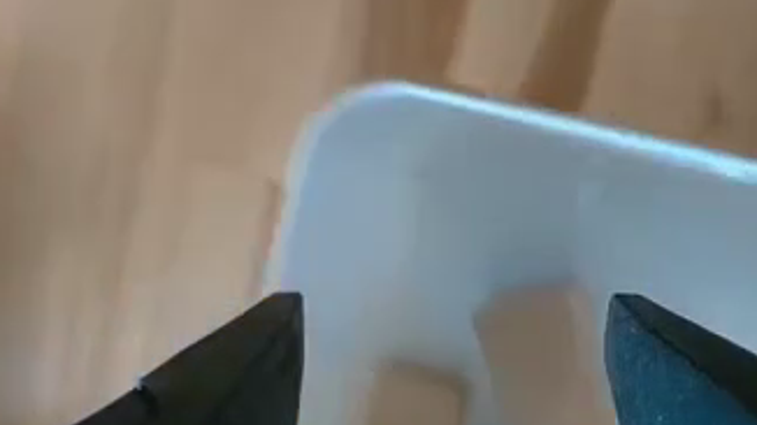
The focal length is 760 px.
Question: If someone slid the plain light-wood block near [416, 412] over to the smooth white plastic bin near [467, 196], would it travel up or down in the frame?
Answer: up

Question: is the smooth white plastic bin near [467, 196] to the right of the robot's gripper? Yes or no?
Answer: Yes

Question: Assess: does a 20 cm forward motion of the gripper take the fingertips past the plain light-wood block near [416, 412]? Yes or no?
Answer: Yes

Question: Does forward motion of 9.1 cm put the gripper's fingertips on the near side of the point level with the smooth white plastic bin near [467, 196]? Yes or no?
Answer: Yes

